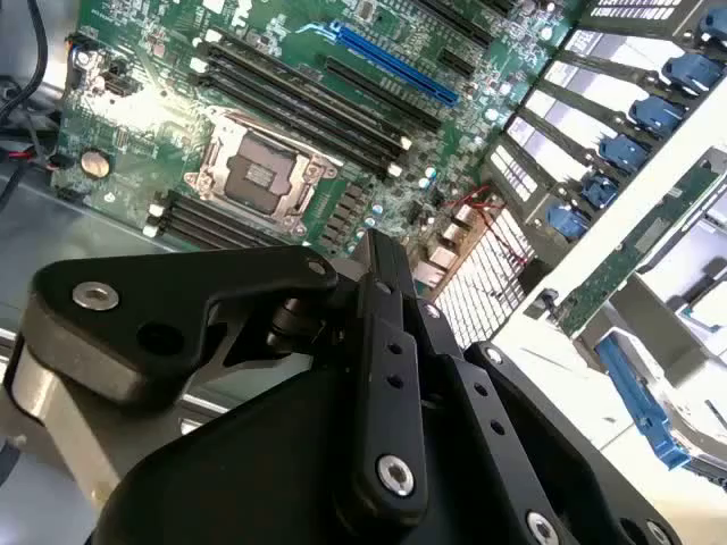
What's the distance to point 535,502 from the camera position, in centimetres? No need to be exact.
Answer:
roughly 7 centimetres
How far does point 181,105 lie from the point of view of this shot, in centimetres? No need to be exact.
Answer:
roughly 32 centimetres
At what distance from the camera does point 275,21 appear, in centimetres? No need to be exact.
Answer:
roughly 29 centimetres
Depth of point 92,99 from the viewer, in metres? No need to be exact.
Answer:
roughly 0.32 metres
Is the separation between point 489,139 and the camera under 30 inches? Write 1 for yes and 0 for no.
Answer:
1
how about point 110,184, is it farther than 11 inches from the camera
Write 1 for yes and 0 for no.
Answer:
1
